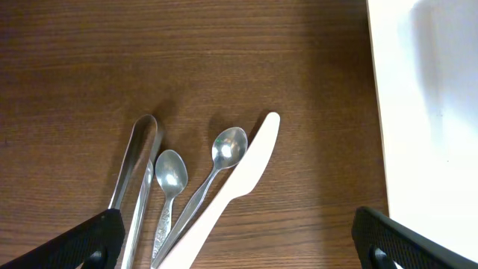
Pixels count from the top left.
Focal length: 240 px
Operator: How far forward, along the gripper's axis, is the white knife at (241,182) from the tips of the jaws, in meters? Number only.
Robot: 0.098
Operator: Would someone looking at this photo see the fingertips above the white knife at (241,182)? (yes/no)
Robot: No.
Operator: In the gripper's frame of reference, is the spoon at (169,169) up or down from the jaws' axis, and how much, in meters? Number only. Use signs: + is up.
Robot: -0.038
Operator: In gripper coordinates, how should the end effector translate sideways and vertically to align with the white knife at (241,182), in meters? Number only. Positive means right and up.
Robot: 0.003, -0.056
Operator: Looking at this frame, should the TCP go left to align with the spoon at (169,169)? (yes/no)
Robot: Yes.
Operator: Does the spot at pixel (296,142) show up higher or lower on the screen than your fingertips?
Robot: Higher.
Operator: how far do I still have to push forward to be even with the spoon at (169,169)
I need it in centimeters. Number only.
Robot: 9.2
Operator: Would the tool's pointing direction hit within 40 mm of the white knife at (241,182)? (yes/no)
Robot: No.
